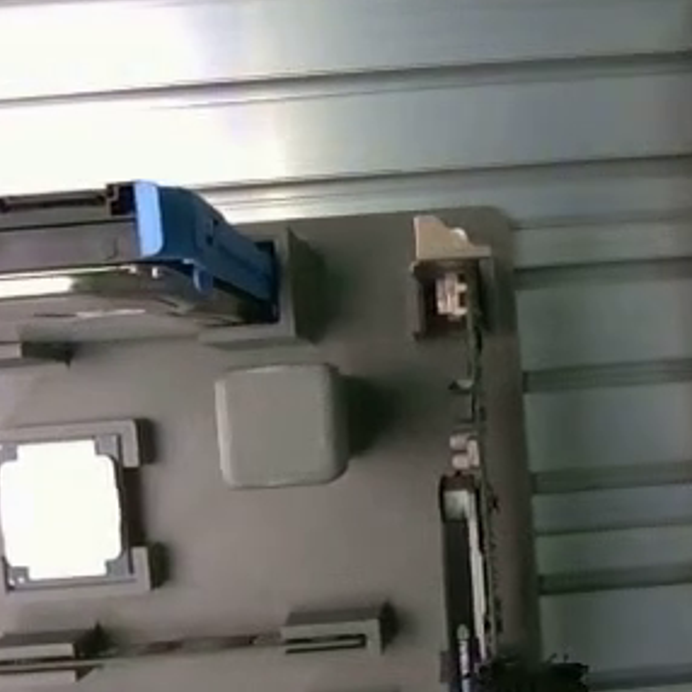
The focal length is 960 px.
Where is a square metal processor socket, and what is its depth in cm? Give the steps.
Position in the image: (56, 473)
Edges: (64, 428), (78, 596)
Size in pixels = sqrt((78 - 64)**2 + (596 - 428)**2) = 169 px
Physical size ~ 6.2 cm
Distance = focal length * physical size / size in pixels = 960 * 6.2 / 169 = 35.2 cm
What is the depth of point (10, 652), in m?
0.34
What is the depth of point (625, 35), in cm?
36.3
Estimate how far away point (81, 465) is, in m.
0.35
